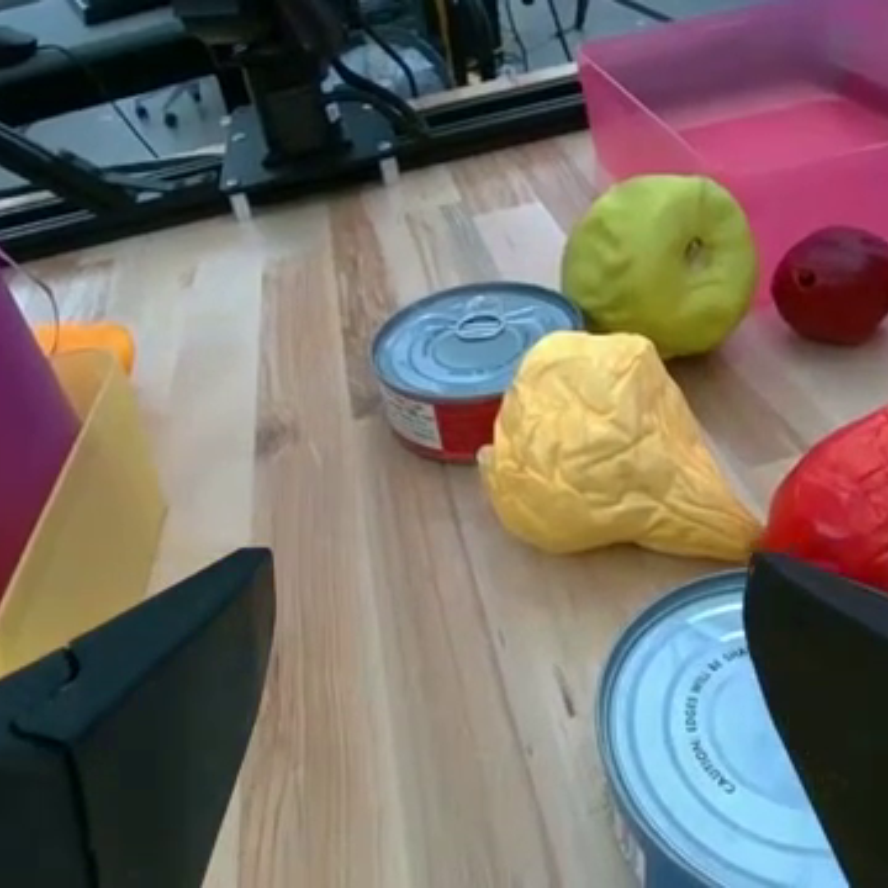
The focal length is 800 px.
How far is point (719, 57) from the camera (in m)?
0.538
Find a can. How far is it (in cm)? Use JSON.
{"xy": [452, 344], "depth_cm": 32.2}
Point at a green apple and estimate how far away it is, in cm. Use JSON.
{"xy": [662, 250], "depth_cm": 29.4}
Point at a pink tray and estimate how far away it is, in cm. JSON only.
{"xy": [854, 107], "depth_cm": 52.0}
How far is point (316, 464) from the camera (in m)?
0.328
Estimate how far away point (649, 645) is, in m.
0.197
